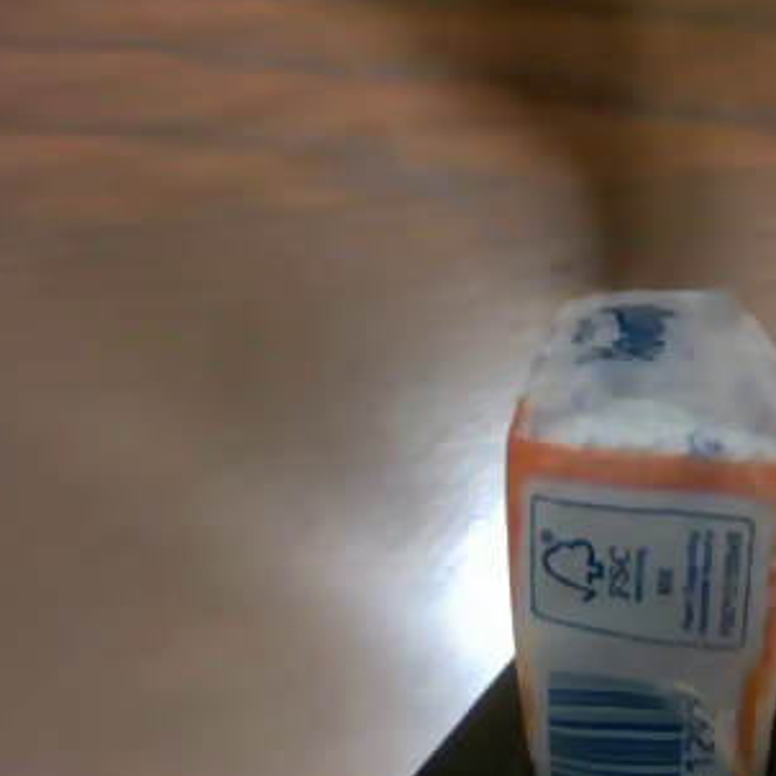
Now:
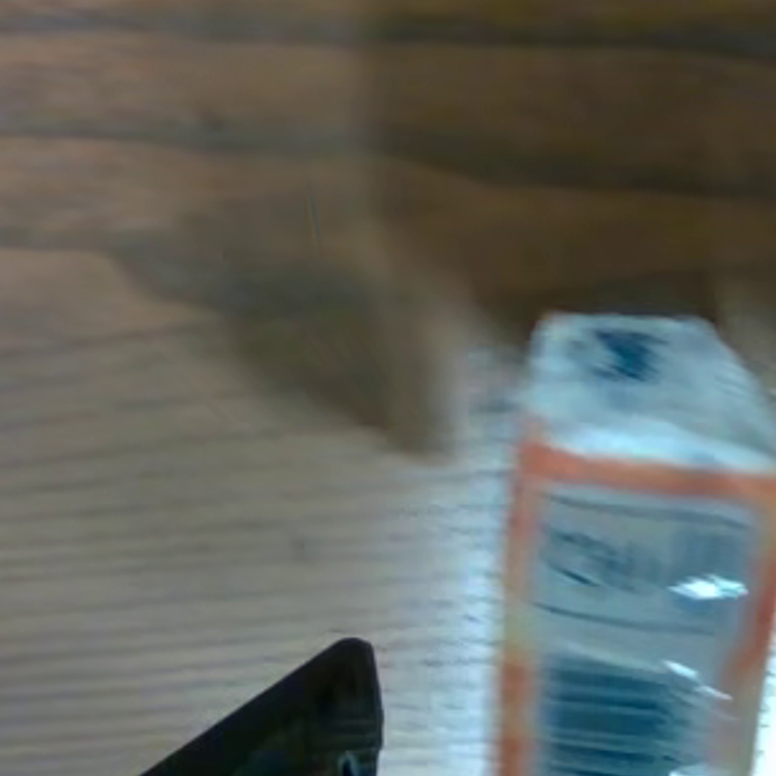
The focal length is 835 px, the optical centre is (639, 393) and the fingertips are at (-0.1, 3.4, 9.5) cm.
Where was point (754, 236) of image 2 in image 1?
[740, 149]
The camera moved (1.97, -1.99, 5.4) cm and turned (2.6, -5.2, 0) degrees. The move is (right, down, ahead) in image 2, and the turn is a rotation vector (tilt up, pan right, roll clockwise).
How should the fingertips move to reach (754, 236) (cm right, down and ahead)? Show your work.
In image 1: (740, 149)
Lens distortion: small
Corrected for the turn = (740, 149) rotated by (-2.6, 5.2, 0) degrees = (816, 186)
Parallax in x = 816 - 754 = 62 px
Pixels from centre = 816 - 639 = 177 px
Depth = (focal length · move right - pixels from centre · move ahead) / parallax = (835 · 1.97 - 177 · 5.4) / 62 = (1644.95 - 955.8) / 62 = 689.15 / 62 = 11.1 cm
Right of the camera = (x - centre x) · depth / focal length = (754 - 639) · 11.1 / 835 = 1.5 cm
Down from the camera = (y - centre y) · depth / focal length = (236 - 393) · 11.1 / 835 = -2.1 cm
Offset = (right, down, depth) - fingertips = (1.5, -2.1, 11.1) - (-0.1, 3.4, 9.5) = (1.6, -5.5, 1.6) cm
If I closed now, would that point be between the fingertips? no
